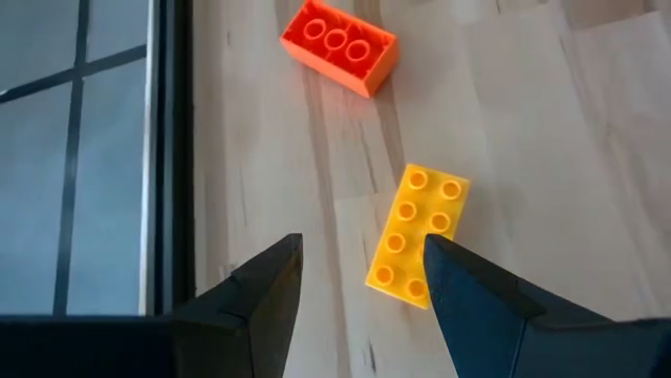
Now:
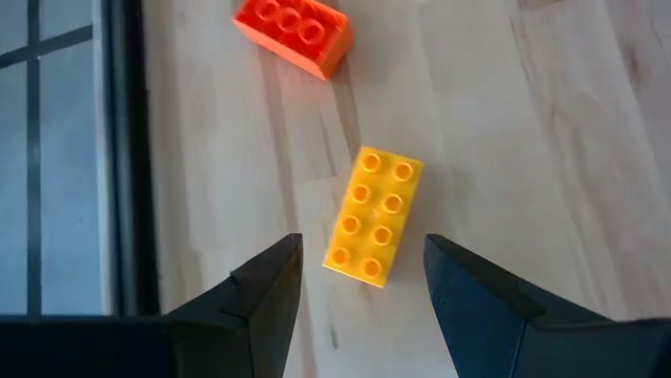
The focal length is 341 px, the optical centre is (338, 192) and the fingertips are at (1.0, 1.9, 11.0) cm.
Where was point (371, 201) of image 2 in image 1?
[417, 218]
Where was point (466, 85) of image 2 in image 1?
[513, 104]
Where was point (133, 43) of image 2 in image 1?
[182, 62]
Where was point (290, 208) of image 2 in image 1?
[330, 224]
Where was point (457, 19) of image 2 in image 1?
[504, 39]
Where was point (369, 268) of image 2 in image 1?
[414, 288]
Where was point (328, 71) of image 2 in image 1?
[372, 89]
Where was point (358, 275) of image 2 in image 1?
[402, 295]
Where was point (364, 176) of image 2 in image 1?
[410, 194]
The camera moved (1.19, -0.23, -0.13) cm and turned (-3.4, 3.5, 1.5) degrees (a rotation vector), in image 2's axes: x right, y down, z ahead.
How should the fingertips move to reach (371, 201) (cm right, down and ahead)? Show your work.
Same point in image 1: (417, 218)
Lens distortion: small
With the camera's turn undone = (417, 218) rotated by (3.4, -3.5, -1.5) degrees = (396, 196)
Parallax in x = 396 - 371 = 25 px
Pixels from centre = 396 - 338 = 58 px
Depth = (focal length * move right - pixels from centre * move ahead) / parallax = (341 * 1.19 - 58 * (-0.13)) / 25 = (405.79 - (-7.54)) / 25 = 413.33 / 25 = 16.5 cm
Right of the camera = (x - centre x) * depth / focal length = (371 - 338) * 16.5 / 341 = 1.6 cm
Down from the camera = (y - centre y) * depth / focal length = (201 - 192) * 16.5 / 341 = 0.4 cm
Offset = (right, down, depth) - fingertips = (1.6, 0.4, 16.5) - (1.0, 1.9, 11.0) = (0.6, -1.5, 5.5) cm
Would the fingertips close on that exact spot? no
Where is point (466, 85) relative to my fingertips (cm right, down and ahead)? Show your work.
Same point in image 1: (513, 104)
Lens distortion: small
With the camera's turn undone = (513, 104) rotated by (3.4, -3.5, -1.5) degrees = (488, 81)
Parallax in x = 488 - 466 = 22 px
Pixels from centre = 488 - 338 = 150 px
Depth = (focal length * move right - pixels from centre * move ahead) / parallax = (341 * 1.19 - 150 * (-0.13)) / 22 = (405.79 - (-19.5)) / 22 = 425.29 / 22 = 19.3 cm
Right of the camera = (x - centre x) * depth / focal length = (466 - 338) * 19.3 / 341 = 7.2 cm
Down from the camera = (y - centre y) * depth / focal length = (85 - 192) * 19.3 / 341 = -6.1 cm
Offset = (right, down, depth) - fingertips = (7.2, -6.1, 19.3) - (1.0, 1.9, 11.0) = (6.2, -8.0, 8.3) cm
Would the fingertips close on that exact spot? no
